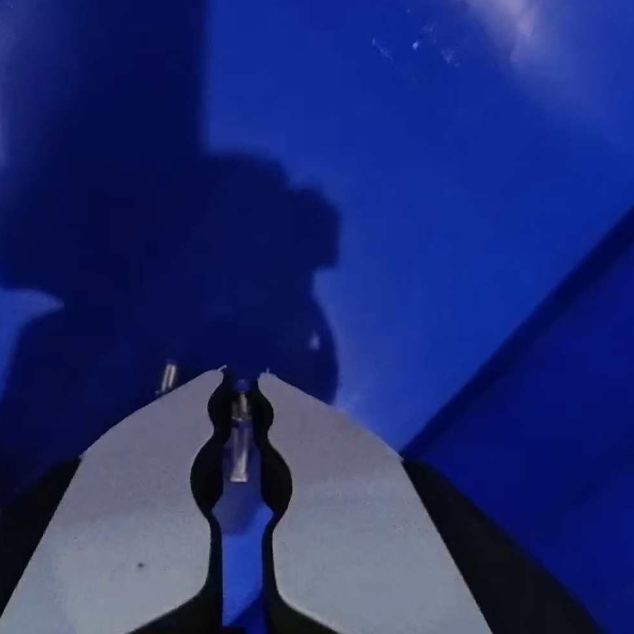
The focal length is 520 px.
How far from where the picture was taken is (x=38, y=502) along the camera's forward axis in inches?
2.94

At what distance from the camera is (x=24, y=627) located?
54mm

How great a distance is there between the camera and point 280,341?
16.7cm

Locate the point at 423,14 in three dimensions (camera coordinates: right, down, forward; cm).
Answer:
(2.4, -7.1, 15.2)

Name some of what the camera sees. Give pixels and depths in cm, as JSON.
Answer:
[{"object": "blue bin", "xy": [493, 176], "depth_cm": 16.9}, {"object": "small silver bolt", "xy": [239, 444], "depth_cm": 13.2}]

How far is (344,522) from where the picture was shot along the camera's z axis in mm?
78

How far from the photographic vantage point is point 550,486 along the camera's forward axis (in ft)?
0.49

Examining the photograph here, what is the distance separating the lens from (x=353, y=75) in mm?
151

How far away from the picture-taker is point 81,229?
5.60 inches

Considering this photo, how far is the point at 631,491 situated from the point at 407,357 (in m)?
0.07

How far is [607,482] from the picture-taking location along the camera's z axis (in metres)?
0.14

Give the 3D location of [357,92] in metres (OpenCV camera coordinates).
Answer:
(0.009, -0.055, 0.153)
